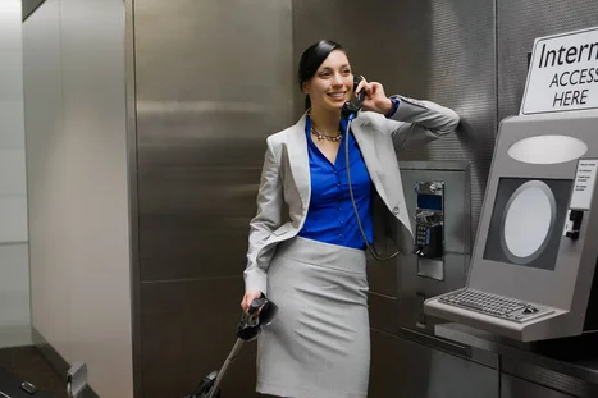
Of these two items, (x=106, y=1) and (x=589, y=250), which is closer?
(x=589, y=250)

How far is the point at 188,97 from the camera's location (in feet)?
15.3

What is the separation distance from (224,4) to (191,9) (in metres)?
0.18

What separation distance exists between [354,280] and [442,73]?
0.89m

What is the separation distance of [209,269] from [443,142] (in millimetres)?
1569

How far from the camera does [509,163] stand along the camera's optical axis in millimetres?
2922

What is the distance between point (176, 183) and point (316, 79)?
1.49 meters

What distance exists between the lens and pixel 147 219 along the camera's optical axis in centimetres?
460

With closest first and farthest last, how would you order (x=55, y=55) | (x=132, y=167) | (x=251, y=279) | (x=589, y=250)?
(x=589, y=250) < (x=251, y=279) < (x=132, y=167) < (x=55, y=55)

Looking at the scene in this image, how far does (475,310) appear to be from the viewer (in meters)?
2.79

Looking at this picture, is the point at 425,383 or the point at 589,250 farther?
the point at 425,383

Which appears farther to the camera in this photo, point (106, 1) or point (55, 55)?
point (55, 55)

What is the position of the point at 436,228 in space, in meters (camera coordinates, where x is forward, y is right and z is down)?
(3.66, 0.51, 0.11)

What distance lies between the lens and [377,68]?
4145 mm

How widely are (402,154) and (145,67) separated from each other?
1.37m

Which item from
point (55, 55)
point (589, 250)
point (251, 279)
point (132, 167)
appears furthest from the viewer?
point (55, 55)

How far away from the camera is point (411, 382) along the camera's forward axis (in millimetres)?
3902

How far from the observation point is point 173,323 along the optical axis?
184 inches

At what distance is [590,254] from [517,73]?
0.83 meters

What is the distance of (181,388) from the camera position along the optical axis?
185 inches

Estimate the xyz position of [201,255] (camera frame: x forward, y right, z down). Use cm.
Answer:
(471, -47, 27)

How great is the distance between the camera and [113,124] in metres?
4.83

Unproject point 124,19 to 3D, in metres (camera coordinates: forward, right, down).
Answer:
(4.55, -0.82, -0.84)
